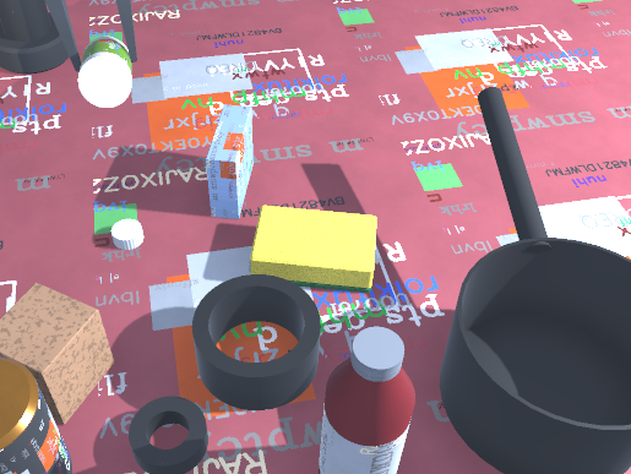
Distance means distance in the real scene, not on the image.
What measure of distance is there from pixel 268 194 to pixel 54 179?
227mm

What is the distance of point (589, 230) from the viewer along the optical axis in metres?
0.720

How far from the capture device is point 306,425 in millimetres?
557

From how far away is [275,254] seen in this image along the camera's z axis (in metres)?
0.638

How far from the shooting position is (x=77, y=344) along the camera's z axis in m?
0.527

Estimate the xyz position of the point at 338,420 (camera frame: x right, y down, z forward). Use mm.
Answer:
(14, 113, 436)

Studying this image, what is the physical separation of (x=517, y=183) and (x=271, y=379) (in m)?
0.263

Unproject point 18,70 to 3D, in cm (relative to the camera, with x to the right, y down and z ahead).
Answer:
(-36.2, -20.4, 86.7)

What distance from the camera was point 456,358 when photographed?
527 millimetres

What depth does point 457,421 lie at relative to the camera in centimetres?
55.1

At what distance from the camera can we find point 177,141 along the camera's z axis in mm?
794

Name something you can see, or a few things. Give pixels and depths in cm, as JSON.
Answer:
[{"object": "bottle", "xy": [105, 72], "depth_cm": 58.6}, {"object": "pot", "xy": [561, 347], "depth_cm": 61.4}]

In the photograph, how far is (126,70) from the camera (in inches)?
23.20

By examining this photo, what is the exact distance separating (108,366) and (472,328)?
311 millimetres

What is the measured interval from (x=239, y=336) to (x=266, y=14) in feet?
1.792
